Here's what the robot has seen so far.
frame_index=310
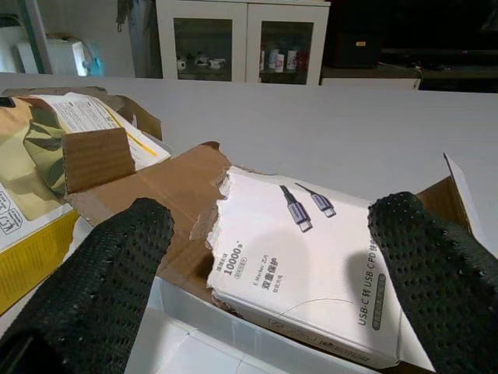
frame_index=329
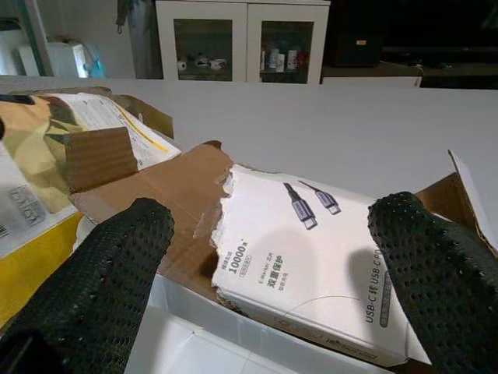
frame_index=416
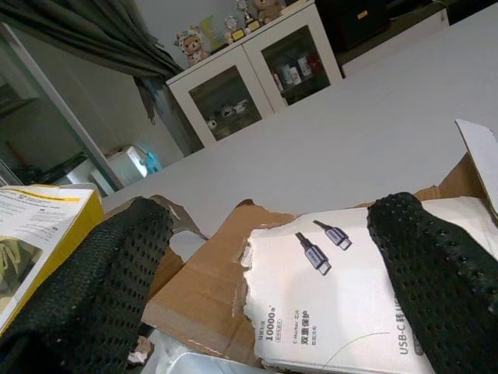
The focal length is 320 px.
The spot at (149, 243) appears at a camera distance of 8.7 cm.
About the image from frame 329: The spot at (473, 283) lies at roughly 6.2 cm from the camera.
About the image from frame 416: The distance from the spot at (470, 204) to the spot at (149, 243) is 14.0 cm.
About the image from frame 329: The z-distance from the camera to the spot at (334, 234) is 13.5 cm.
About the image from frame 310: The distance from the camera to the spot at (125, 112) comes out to 27.4 cm.
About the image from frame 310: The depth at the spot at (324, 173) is 28.5 cm.
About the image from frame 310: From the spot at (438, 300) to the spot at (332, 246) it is 6.2 cm.
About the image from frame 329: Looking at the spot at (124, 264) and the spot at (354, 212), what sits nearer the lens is the spot at (124, 264).
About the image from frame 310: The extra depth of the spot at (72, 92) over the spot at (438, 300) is 18.9 cm.
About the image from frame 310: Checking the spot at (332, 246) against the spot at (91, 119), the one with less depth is the spot at (332, 246).
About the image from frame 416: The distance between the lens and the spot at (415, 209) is 8.4 cm.
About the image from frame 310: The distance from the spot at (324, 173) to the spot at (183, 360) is 20.2 cm.
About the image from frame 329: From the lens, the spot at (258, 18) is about 122.3 cm away.
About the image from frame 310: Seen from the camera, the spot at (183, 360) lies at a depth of 12.7 cm.
